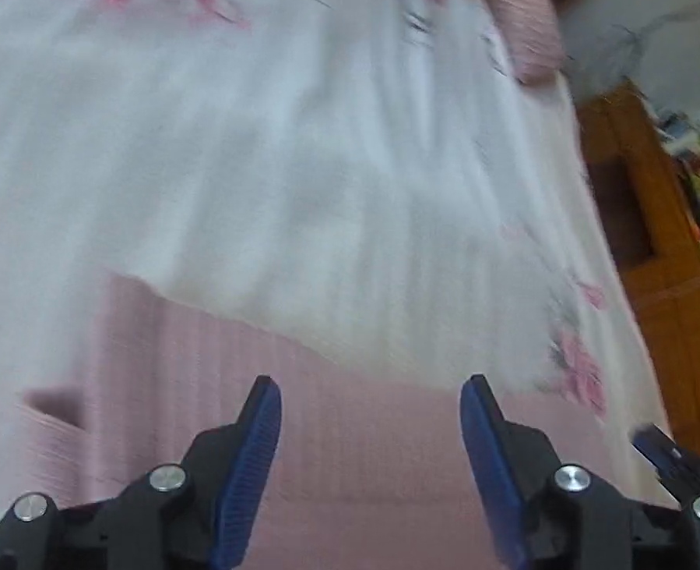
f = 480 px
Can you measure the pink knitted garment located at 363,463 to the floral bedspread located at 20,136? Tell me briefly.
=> approx 0.228 metres
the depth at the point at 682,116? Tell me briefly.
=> 2.021 metres, roughly.
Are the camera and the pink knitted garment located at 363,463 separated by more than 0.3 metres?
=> no
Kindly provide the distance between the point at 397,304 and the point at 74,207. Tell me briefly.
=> 0.203 metres or so.
